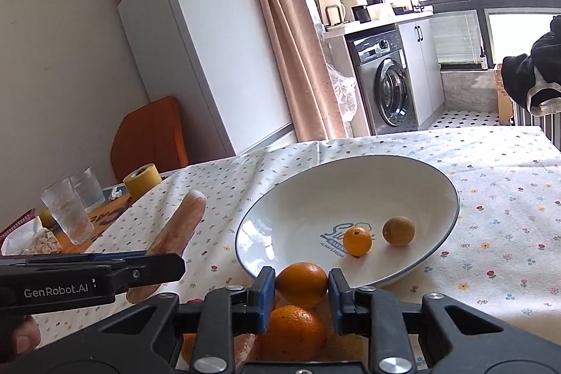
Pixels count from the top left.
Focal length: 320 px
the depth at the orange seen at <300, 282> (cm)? 13.0 cm
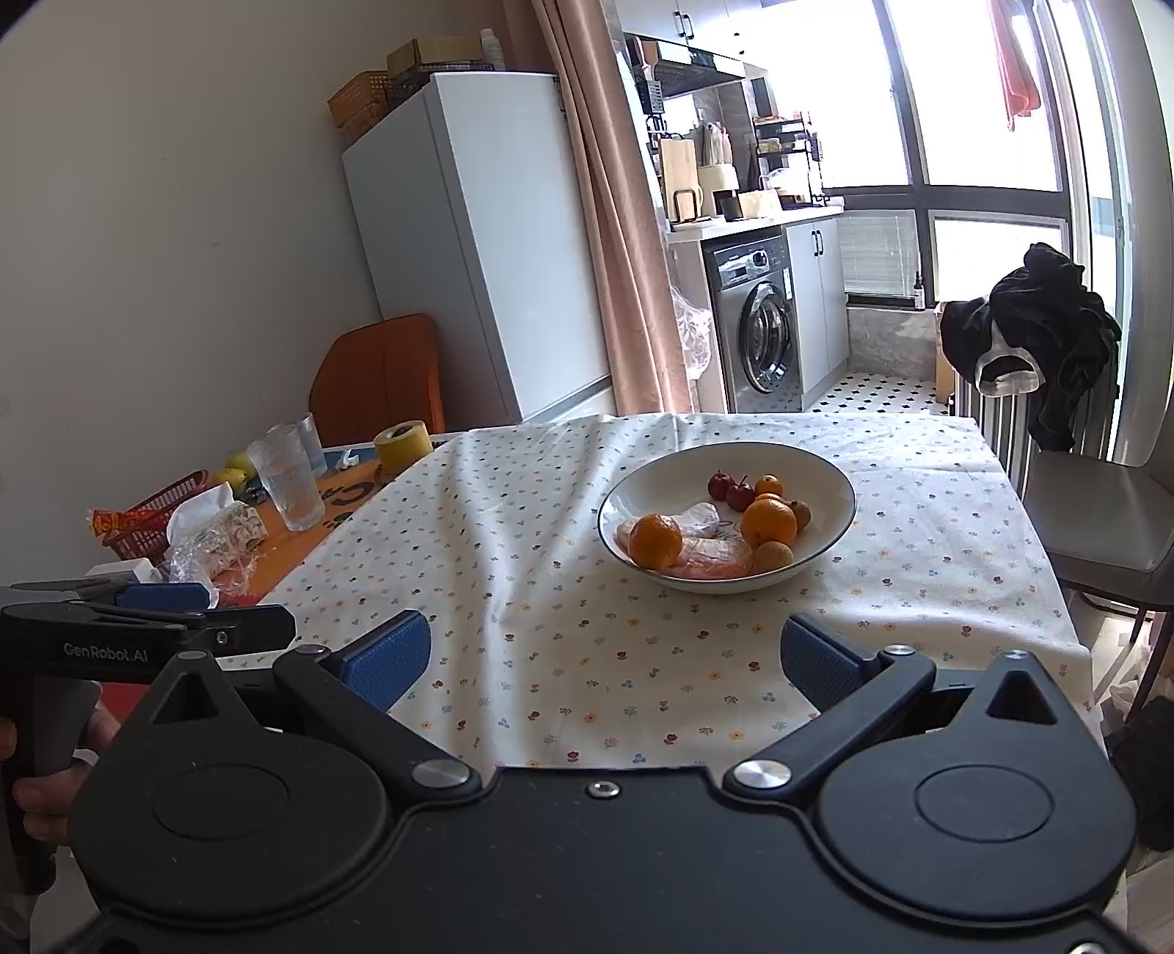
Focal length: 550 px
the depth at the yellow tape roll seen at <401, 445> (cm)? 72.3 cm
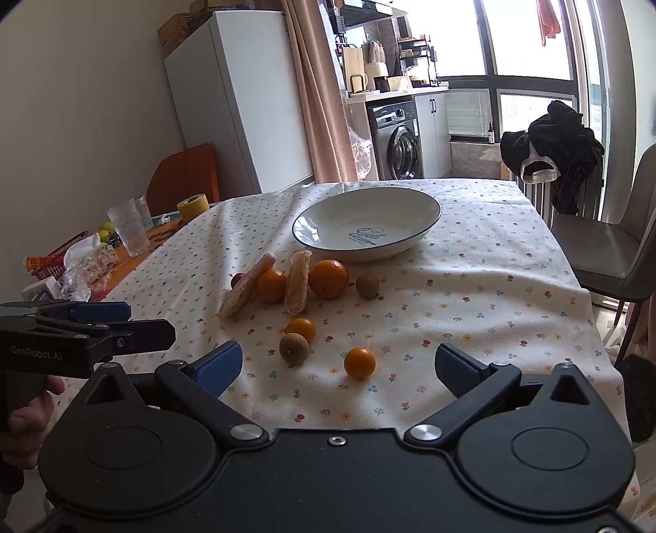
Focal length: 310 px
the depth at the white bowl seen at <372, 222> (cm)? 46.1 cm
